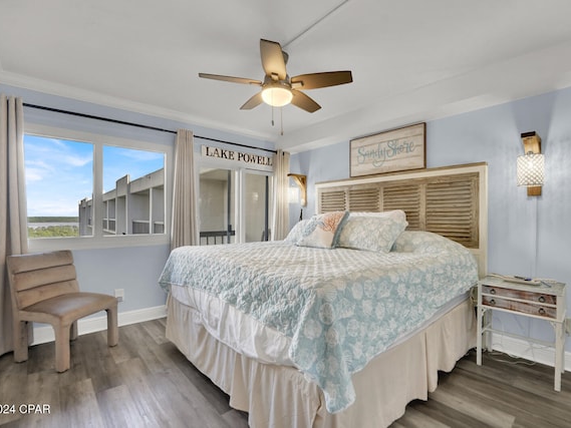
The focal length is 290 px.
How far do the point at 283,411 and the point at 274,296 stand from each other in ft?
1.95

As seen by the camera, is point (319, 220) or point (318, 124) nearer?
point (319, 220)

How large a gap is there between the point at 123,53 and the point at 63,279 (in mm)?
2147

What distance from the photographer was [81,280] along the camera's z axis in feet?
10.8

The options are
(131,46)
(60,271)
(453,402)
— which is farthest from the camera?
(60,271)

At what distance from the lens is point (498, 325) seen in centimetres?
268

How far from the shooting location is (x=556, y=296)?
2.02 metres

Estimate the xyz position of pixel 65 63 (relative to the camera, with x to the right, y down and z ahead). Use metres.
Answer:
(-1.91, -1.31, 2.67)

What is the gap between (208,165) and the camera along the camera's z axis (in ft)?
14.0

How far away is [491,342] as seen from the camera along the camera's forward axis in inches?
106

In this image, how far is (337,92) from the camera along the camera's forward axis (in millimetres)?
3157

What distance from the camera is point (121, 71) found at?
2782 millimetres

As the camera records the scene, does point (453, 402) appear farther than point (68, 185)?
No

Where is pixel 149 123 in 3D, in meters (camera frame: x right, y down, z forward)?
(-1.66, -1.10, 3.69)

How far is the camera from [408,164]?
3.35 metres

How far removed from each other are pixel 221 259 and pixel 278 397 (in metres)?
1.01

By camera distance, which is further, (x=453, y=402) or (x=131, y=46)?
(x=131, y=46)

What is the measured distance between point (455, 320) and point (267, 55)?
252 centimetres

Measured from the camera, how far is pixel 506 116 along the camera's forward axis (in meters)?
2.65

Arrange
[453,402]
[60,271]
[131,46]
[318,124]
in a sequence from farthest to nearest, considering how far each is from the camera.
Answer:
[318,124]
[60,271]
[131,46]
[453,402]

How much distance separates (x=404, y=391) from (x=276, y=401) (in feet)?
2.73

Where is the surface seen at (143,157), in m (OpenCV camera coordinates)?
(-1.79, -0.71, 3.83)

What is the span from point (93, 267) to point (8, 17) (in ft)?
7.53
